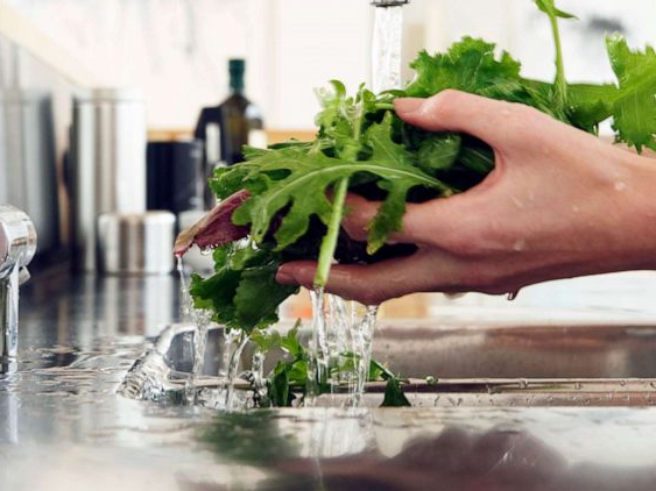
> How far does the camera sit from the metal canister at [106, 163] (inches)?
Its depth is about 70.6 inches.
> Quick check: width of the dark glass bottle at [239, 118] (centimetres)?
My estimate is 5.4 centimetres.
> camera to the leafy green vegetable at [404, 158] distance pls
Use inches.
Maybe 27.4 inches.
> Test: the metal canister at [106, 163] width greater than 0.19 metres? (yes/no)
no
